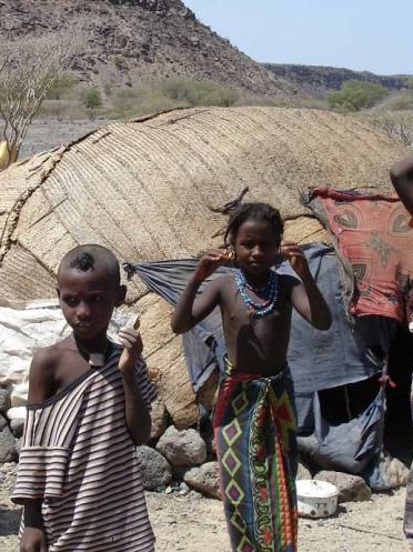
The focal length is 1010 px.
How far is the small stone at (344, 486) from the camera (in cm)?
452.3
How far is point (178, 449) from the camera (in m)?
4.66
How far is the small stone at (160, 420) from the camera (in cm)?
479.7
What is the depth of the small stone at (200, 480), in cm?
459.0
